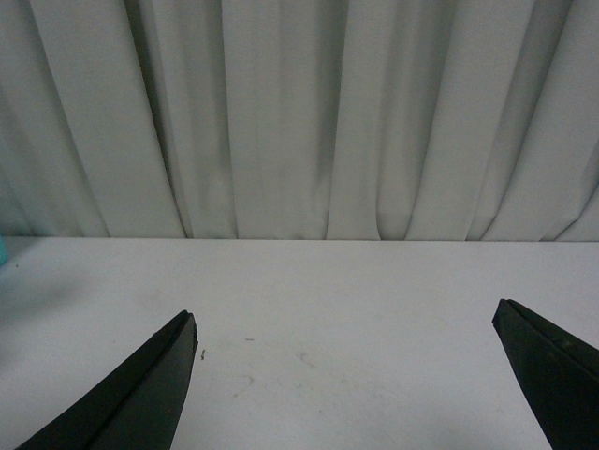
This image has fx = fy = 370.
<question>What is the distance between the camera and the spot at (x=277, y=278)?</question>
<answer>541 mm from the camera.</answer>
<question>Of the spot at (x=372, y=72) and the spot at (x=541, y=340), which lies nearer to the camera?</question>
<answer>The spot at (x=541, y=340) is the nearer one.</answer>
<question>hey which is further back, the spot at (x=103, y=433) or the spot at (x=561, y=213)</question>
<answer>Looks like the spot at (x=561, y=213).</answer>
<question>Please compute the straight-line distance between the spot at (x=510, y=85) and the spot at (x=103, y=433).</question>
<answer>Somewhere around 543 mm.</answer>
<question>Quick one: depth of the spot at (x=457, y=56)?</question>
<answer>Maybe 431 mm.</answer>
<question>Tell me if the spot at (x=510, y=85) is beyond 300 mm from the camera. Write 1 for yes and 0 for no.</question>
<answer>1</answer>
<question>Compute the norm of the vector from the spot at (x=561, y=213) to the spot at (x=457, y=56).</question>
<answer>I get 310 mm.</answer>
